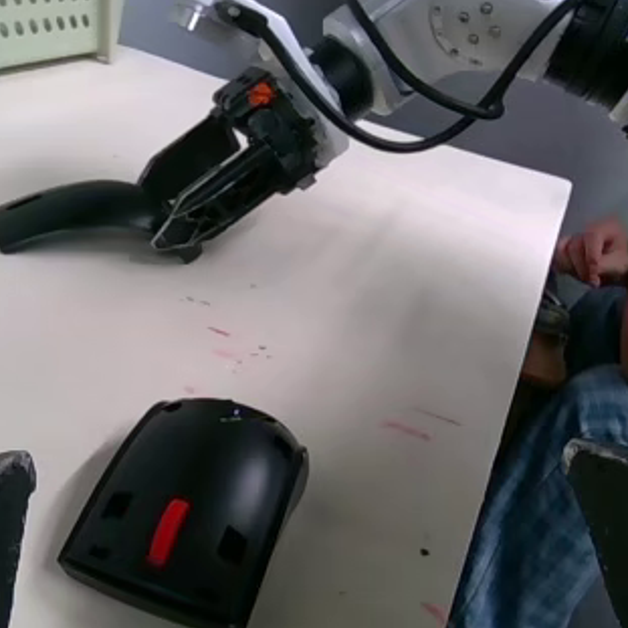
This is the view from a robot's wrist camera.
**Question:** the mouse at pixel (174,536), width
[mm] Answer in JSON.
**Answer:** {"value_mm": 56}

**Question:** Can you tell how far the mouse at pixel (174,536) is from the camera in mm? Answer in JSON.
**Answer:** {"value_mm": 224}

